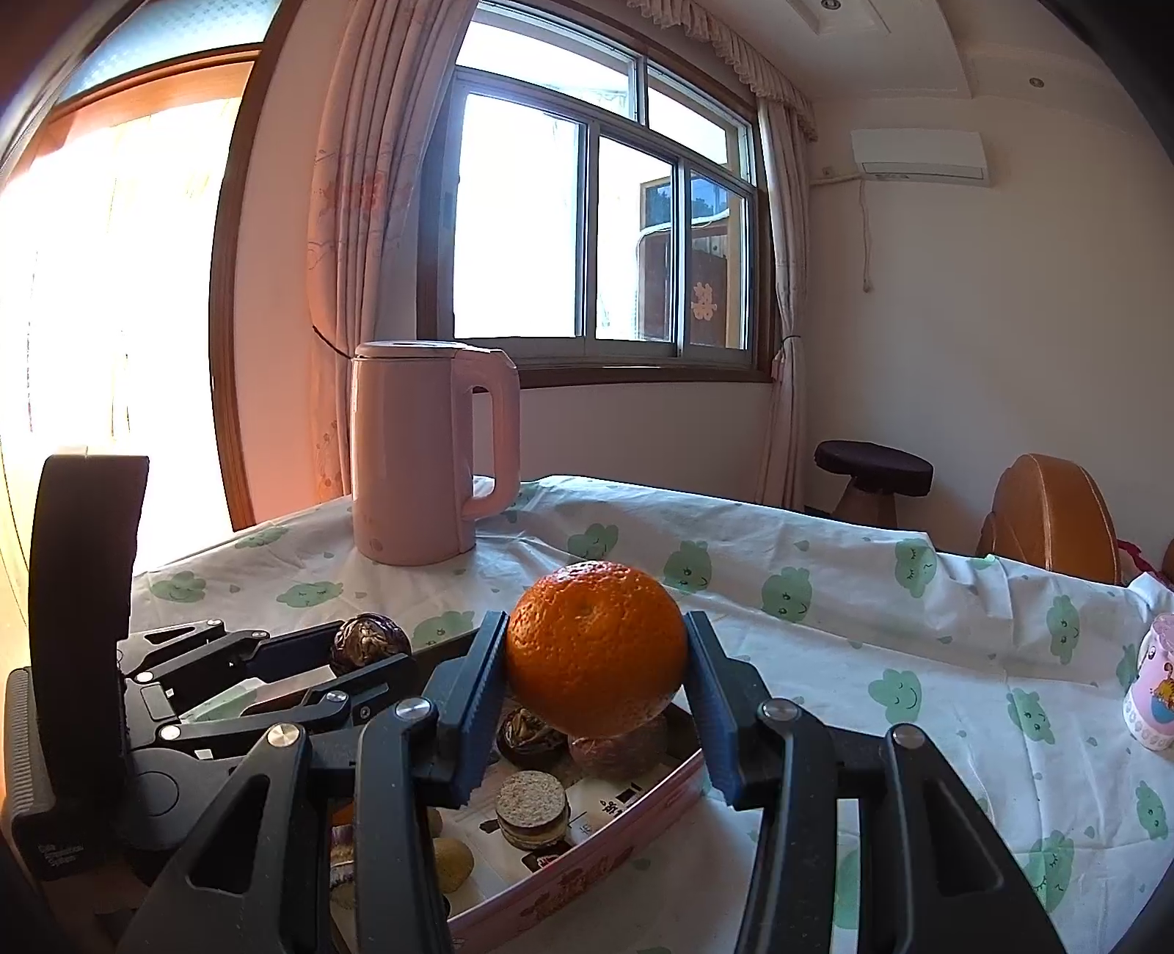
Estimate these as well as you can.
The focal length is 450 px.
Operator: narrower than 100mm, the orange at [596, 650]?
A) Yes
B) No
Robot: A
